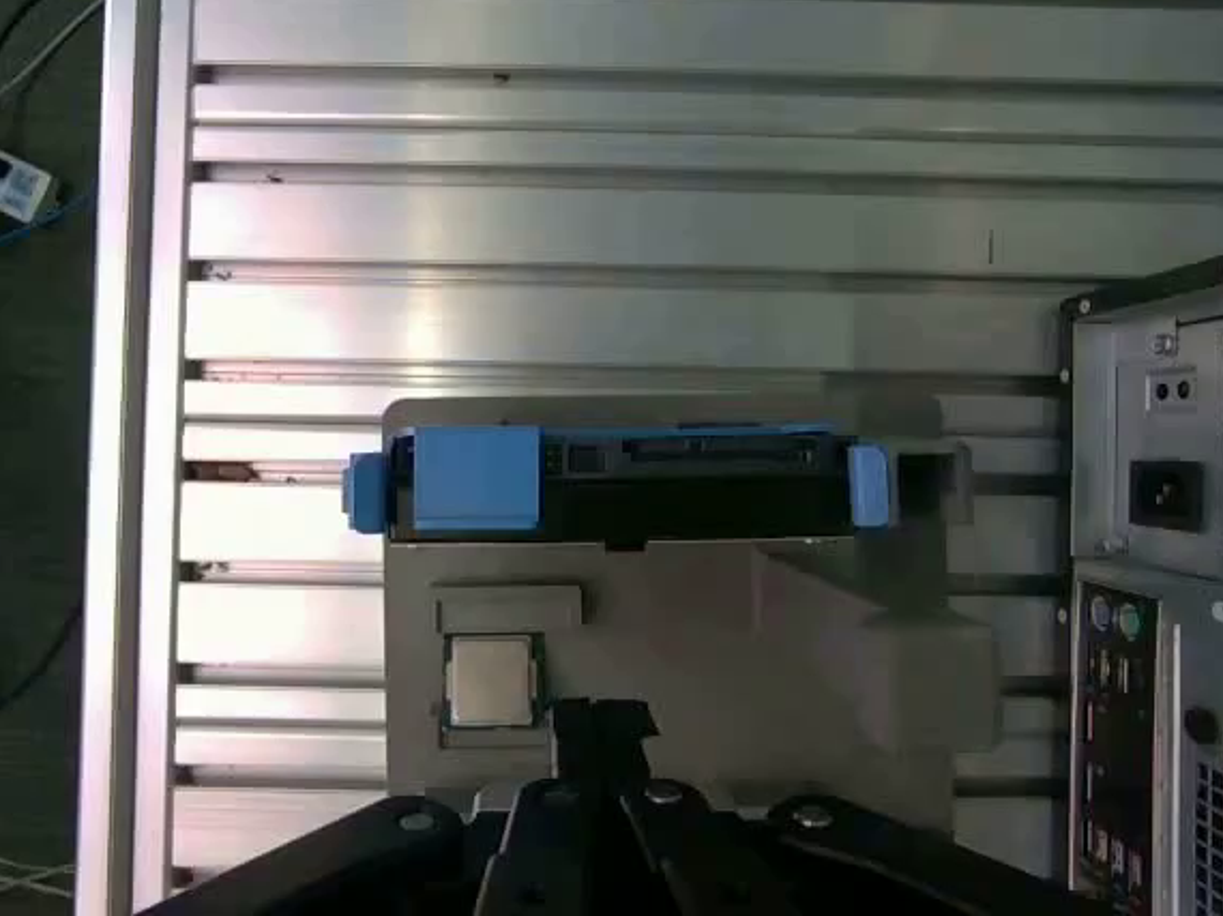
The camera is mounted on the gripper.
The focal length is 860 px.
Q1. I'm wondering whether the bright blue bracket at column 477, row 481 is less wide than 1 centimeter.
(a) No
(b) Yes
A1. (a) No

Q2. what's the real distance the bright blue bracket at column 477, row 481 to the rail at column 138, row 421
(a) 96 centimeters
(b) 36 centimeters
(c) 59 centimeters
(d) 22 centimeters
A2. (d) 22 centimeters

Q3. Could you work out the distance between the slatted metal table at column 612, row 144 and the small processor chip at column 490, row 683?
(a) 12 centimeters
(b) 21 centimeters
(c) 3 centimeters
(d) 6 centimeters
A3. (b) 21 centimeters

